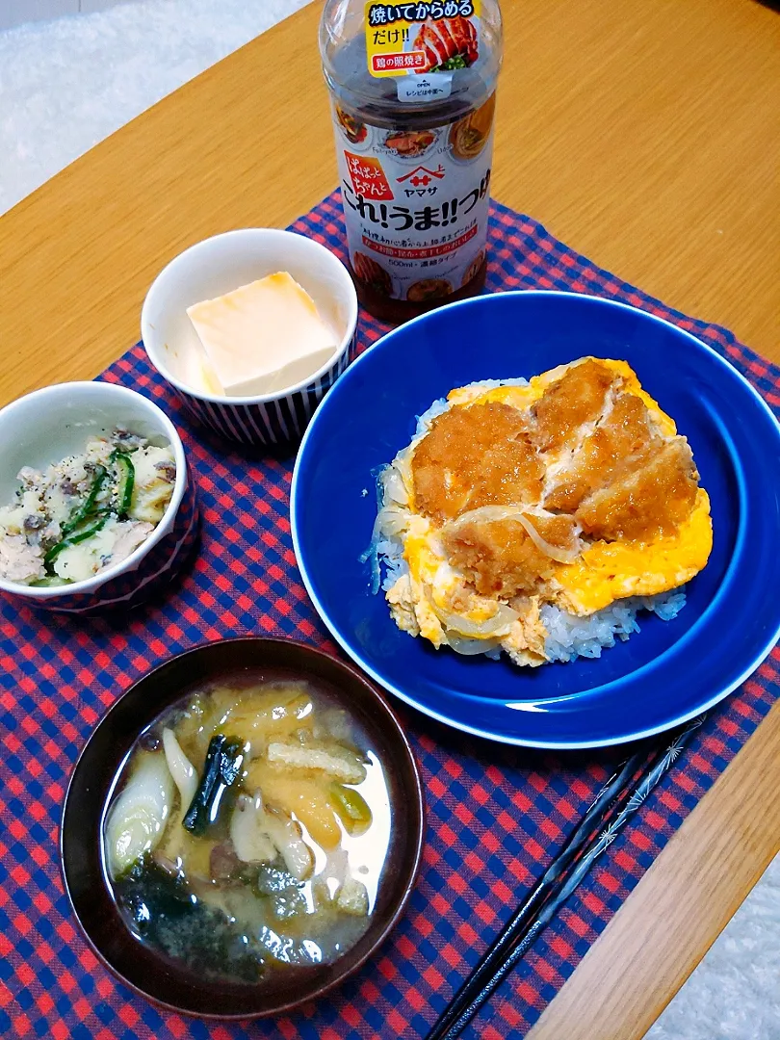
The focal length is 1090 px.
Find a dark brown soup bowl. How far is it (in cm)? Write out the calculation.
Pixel: (101, 784)
Opposite edges: (132, 987), (335, 660)
Apparent size = √((335 - 132)² + (987 - 660)²) = 385 px
Real size ≈ 13.0 cm
Depth = focal length × real size / apparent size = 1090 × 13.0 / 385 = 36.8 cm
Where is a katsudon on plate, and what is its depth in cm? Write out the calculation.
Pixel: (541, 516)
Opposite edges: (376, 575), (693, 459)
Apparent size = √((693 - 376)² + (575 - 459)²) = 338 px
Real size ≈ 12.9 cm
Depth = focal length × real size / apparent size = 1090 × 12.9 / 338 = 41.6 cm
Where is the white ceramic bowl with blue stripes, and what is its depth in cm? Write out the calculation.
Pixel: (223, 277)
Opposite edges: (223, 436), (268, 228)
Apparent size = √((268 - 223)² + (436 - 228)²) = 213 px
Real size ≈ 8.9 cm
Depth = focal length × real size / apparent size = 1090 × 8.9 / 213 = 45.5 cm
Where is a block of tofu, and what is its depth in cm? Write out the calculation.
Pixel: (263, 336)
Opposite edges: (198, 336), (335, 336)
Apparent size = 335 - 198 = 137 px
Real size ≈ 5.6 cm
Depth = focal length × real size / apparent size = 1090 × 5.6 / 137 = 44.6 cm
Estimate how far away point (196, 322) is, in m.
0.452
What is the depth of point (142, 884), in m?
0.372
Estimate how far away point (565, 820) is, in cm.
39.8
